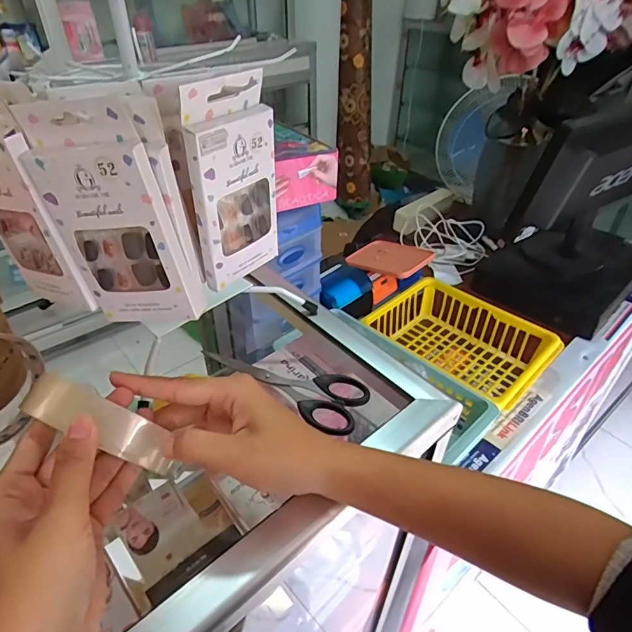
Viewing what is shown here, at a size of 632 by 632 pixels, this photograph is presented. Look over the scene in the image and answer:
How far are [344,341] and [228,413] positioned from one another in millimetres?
175

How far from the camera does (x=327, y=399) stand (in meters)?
0.384

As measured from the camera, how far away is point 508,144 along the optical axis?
97.8cm

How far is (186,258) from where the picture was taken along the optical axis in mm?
300

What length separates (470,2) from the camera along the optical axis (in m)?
0.873

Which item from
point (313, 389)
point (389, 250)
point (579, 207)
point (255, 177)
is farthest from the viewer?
point (389, 250)

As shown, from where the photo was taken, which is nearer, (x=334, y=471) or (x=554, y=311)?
(x=334, y=471)

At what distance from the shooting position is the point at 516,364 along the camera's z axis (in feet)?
2.445

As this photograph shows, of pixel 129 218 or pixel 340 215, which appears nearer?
pixel 129 218

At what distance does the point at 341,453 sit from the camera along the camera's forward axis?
28.4cm

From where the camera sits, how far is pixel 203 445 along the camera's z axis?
0.863ft

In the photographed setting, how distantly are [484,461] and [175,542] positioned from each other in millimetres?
396

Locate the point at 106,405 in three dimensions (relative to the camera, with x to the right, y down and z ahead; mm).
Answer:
(-122, 52, 266)

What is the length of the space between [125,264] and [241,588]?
0.713 feet

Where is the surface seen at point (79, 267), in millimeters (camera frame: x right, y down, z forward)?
(-154, -31, 299)

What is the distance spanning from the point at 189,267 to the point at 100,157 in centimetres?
8.4

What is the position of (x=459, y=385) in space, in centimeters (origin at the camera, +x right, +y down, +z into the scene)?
(19.2, 9.3, 61.1)

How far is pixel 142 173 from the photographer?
25.3 cm

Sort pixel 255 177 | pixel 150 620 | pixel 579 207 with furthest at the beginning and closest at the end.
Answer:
pixel 579 207 > pixel 255 177 > pixel 150 620

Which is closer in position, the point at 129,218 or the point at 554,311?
the point at 129,218

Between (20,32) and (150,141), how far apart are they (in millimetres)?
1638

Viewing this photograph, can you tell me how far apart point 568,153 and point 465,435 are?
0.447 meters

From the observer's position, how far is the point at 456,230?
1.033 m
